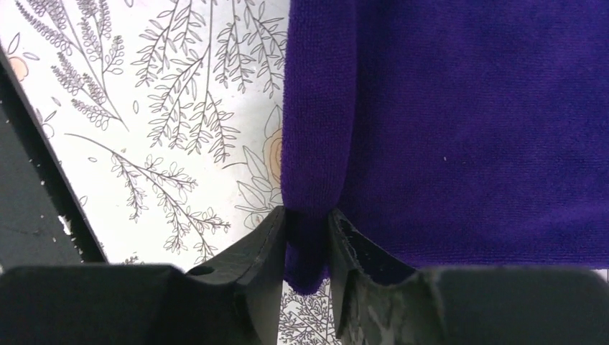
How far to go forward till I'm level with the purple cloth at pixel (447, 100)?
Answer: 3.4 cm
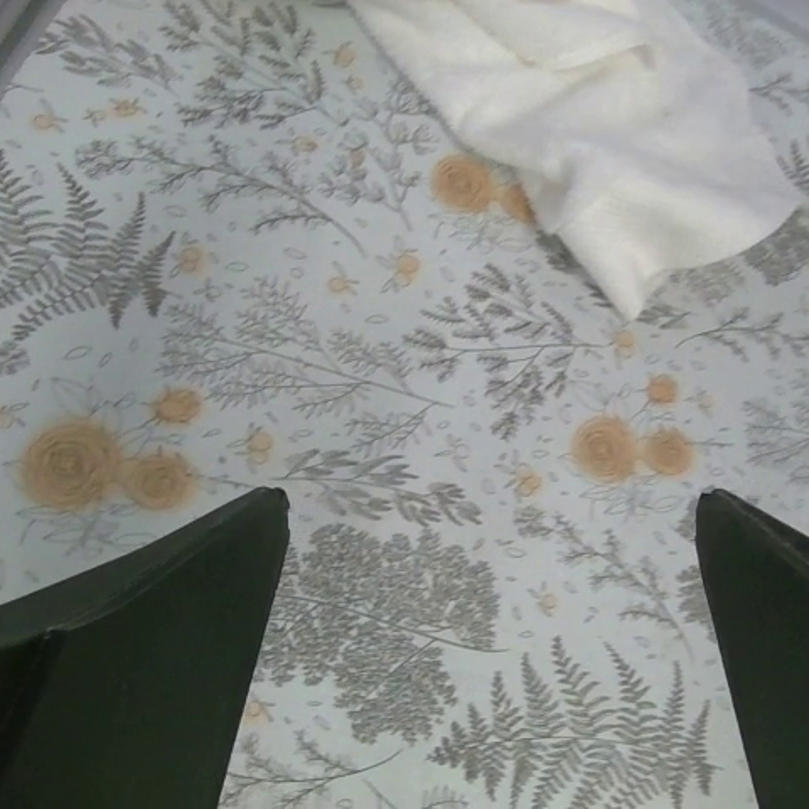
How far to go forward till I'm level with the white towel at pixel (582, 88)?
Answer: 36.8 cm
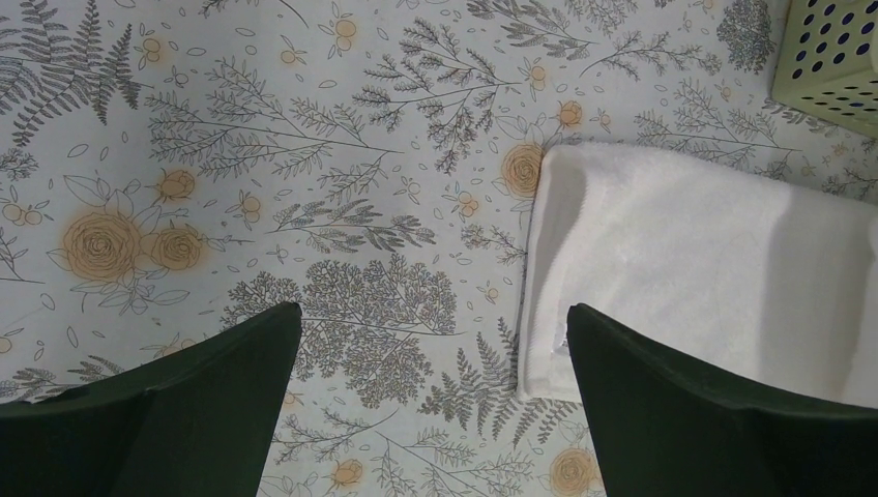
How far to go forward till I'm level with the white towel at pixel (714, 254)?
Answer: 14.8 cm
